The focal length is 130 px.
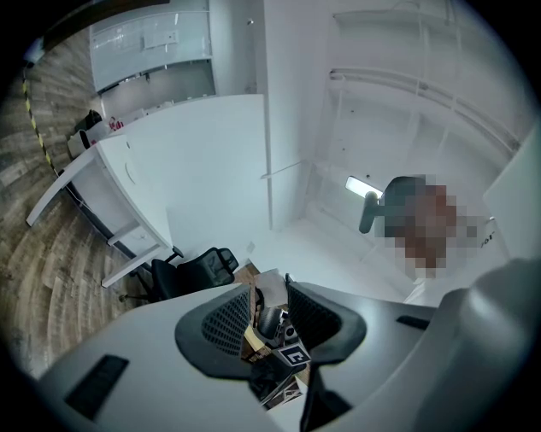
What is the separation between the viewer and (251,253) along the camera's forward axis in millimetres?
2582

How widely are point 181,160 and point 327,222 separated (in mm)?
2971

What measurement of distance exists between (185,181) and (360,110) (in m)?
2.88

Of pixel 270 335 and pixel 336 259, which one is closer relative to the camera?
pixel 270 335

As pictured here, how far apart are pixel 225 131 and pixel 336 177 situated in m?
2.12

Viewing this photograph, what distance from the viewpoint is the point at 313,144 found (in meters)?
2.21

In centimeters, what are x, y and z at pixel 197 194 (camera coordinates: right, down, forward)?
(-86.8, -26.2, 141.8)

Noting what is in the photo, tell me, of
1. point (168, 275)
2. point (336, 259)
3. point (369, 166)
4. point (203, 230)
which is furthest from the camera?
point (336, 259)

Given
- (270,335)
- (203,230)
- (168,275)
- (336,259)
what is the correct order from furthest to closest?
(336,259), (203,230), (168,275), (270,335)

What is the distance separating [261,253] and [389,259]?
270.3cm

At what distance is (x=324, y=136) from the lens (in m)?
2.12

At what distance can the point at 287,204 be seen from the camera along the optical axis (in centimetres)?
266.6

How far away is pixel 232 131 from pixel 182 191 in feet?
2.90

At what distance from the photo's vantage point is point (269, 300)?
0.27 m

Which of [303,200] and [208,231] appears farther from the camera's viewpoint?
[303,200]

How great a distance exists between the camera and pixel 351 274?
2.29 m

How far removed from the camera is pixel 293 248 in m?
2.69

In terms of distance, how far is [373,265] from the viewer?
2292 mm

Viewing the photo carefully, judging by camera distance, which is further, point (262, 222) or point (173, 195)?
point (262, 222)

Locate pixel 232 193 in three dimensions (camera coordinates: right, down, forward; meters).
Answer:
(-0.536, -0.317, 1.746)

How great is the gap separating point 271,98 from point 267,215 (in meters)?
1.93

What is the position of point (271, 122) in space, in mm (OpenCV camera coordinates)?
(9, -1222, 1472)

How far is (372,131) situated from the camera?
1.62 m
